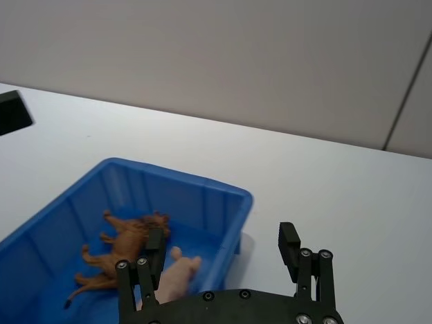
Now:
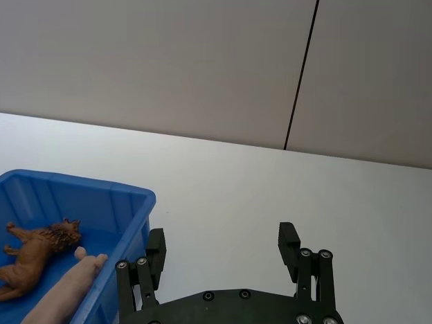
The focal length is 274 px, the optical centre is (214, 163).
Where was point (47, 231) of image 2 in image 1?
[140, 224]
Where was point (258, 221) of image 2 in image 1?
[361, 234]
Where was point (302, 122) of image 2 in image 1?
[413, 119]
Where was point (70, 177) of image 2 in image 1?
[164, 170]
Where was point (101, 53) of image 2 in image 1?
[188, 41]
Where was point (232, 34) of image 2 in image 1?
[338, 15]
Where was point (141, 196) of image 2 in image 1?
[237, 196]
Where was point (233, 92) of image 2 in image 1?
[330, 82]
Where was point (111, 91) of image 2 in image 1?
[194, 80]
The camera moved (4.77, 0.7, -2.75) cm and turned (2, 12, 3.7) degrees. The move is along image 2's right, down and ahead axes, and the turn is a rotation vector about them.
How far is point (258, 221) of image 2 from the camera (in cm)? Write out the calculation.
Match in image 1: (361, 234)
Lens distortion: small
Without the rotation = (361, 234) rotated by (-2, -12, -3.7) degrees = (299, 231)
Shift in x = 299 - 258 = 41 px
Pixels from centre = 299 - 214 = 85 px
Depth = (focal length * move right - pixels from centre * move ahead) / shift = (274 * 4.77 - 85 * (-2.75)) / 41 = (1306.98 - (-233.75)) / 41 = 1540.73 / 41 = 37.6 cm
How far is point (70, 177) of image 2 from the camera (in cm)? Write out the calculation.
Match in image 1: (164, 170)
Lens distortion: small
Without the rotation = (164, 170) rotated by (-2, -12, -3.7) degrees = (102, 186)
Shift in x = 102 - 70 = 32 px
Pixels from centre = 102 - 214 = -112 px
Depth = (focal length * move right - pixels from centre * move ahead) / shift = (274 * 4.77 - (-112) * (-2.75)) / 32 = (1306.98 - 308) / 32 = 998.98 / 32 = 31.2 cm
